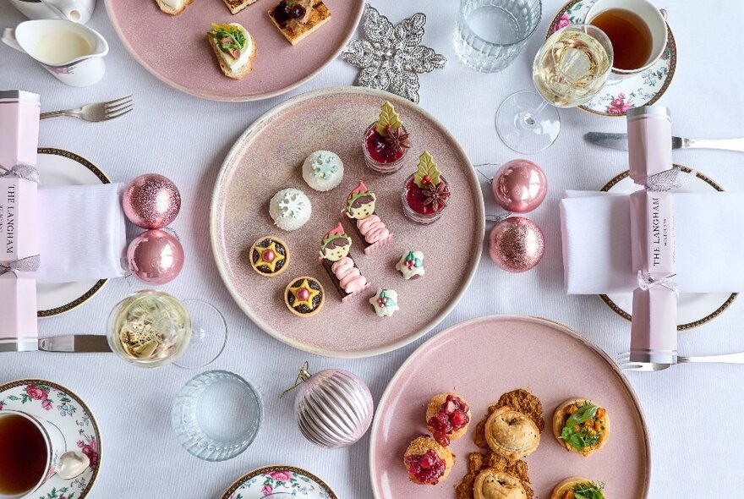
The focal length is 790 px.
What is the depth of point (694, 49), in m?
0.892
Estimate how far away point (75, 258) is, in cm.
79.7
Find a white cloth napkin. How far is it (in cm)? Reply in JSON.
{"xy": [81, 233], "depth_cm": 80.1}
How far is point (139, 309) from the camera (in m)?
0.761
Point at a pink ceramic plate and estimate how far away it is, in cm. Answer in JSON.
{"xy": [281, 171], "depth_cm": 84.4}
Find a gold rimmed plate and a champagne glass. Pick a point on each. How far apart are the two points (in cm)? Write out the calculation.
Gold rimmed plate: pixel (65, 176), depth ≈ 82.4 cm
Champagne glass: pixel (556, 87), depth ≈ 79.9 cm
Difference across the image ≈ 51.1 cm
Depth difference = 82.4 − 79.9 = 2.5 cm
Total distance = √(difference across the image² + depth difference²) = √(51.1² + 2.5²) = 51.2 cm
